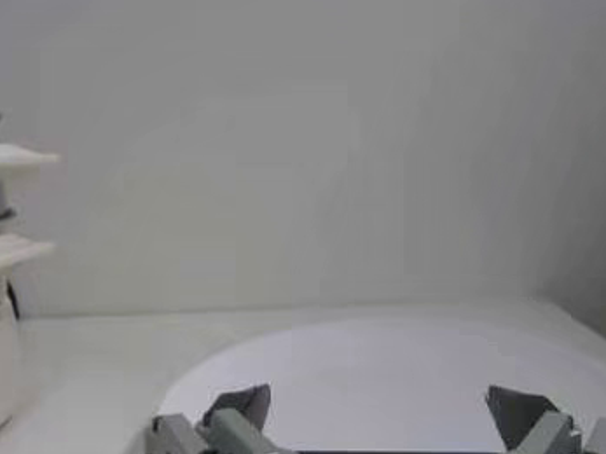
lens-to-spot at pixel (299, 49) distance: 66.0cm.
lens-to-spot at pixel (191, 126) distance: 67.5cm.
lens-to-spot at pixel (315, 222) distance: 69.1cm.
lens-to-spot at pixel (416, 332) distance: 51.7cm.
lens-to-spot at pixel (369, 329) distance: 52.1cm.
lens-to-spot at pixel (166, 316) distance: 69.2cm.
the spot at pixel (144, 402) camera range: 45.3cm.
